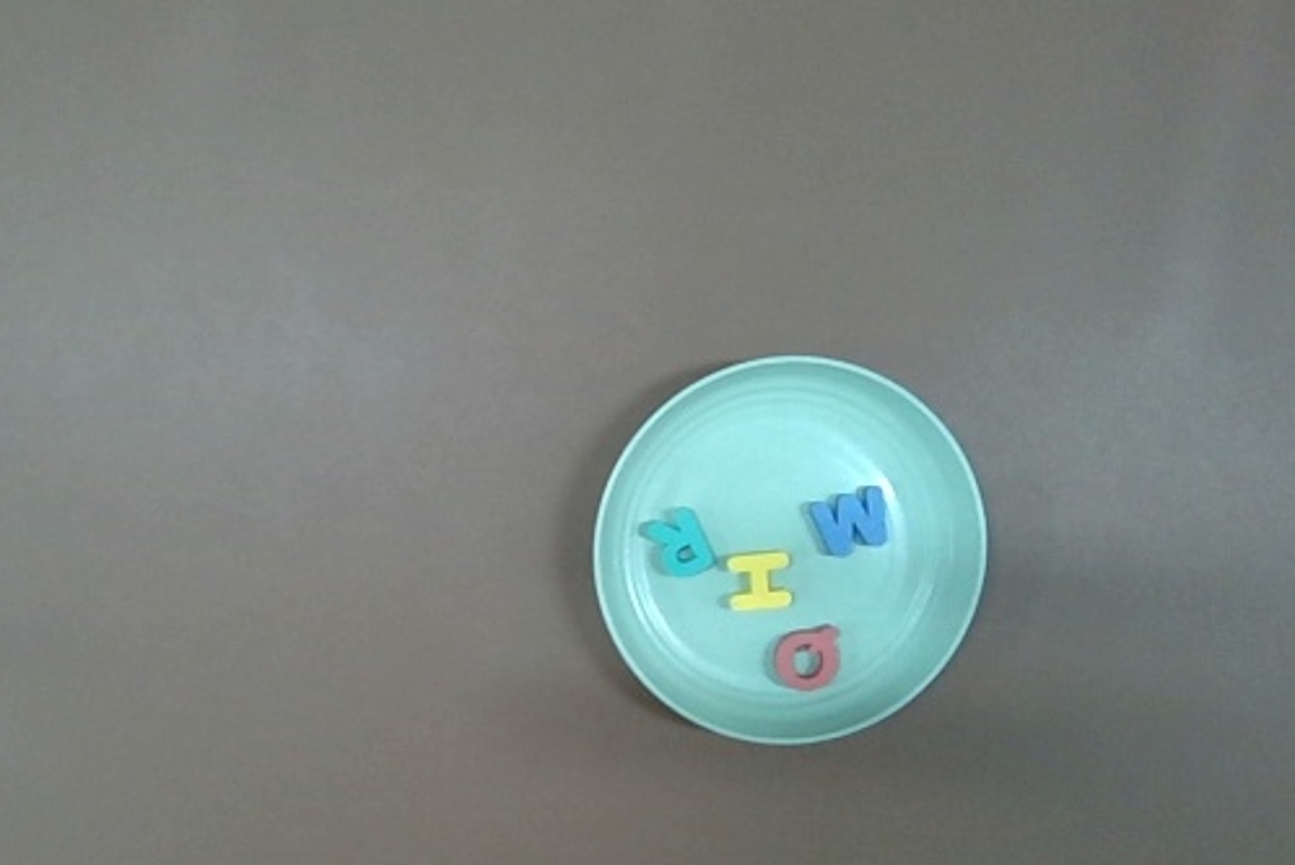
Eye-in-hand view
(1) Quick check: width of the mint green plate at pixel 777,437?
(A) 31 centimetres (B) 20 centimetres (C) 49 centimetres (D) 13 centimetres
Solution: (B)
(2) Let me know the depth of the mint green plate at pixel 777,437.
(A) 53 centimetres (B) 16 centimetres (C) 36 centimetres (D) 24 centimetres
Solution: (A)
